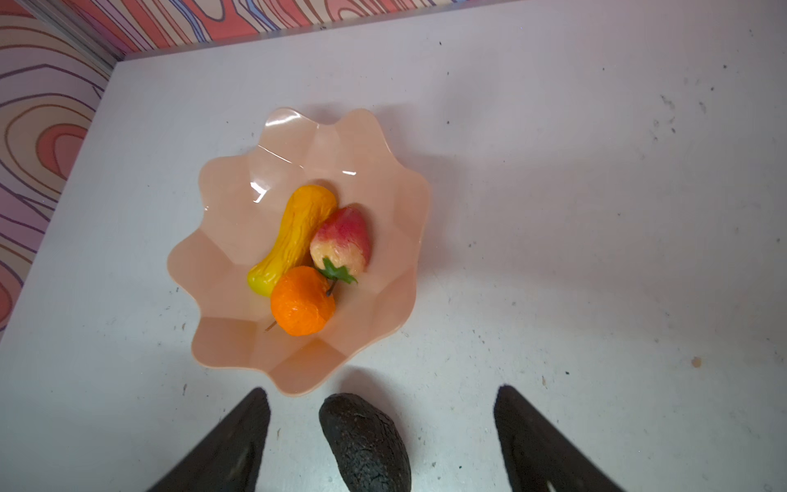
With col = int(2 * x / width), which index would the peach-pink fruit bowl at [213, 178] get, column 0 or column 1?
Column 0.
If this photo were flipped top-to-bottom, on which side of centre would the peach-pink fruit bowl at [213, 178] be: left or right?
Left.
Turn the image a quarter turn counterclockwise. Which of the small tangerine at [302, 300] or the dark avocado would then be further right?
The dark avocado.
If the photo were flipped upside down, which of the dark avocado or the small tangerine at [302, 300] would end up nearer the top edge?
The dark avocado.
